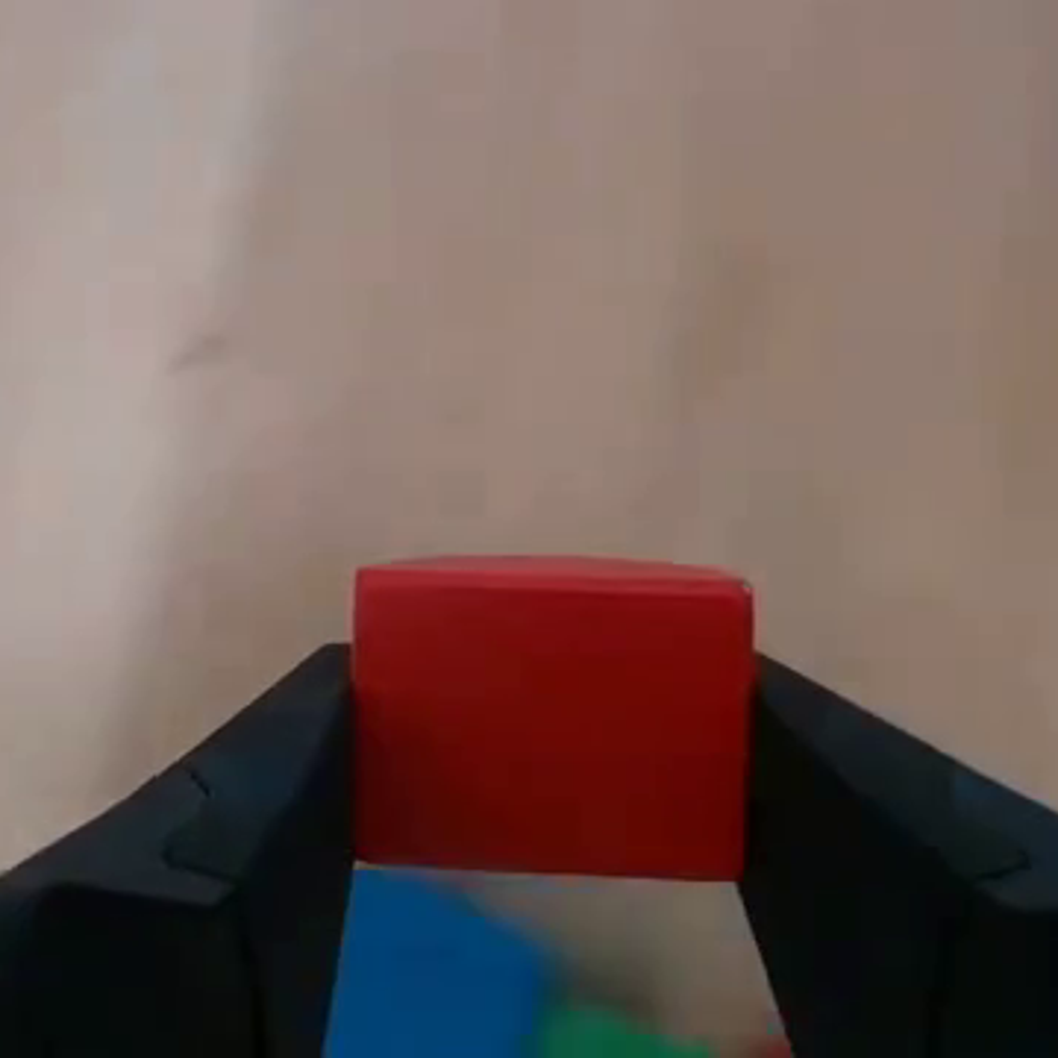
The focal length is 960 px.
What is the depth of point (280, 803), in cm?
7.1
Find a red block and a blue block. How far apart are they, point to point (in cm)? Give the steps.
Red block: at (551, 671), depth ≈ 8.8 cm
Blue block: at (442, 994), depth ≈ 15.2 cm
Gap in the image plane ≈ 6.1 cm
Depth gap = 15.2 - 8.8 = 6.4 cm
Total distance = √(gap in the image plane² + depth gap²) = √(6.1² + 6.4²) = 8.8 cm
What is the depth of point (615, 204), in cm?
16.8
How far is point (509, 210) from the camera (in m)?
0.165
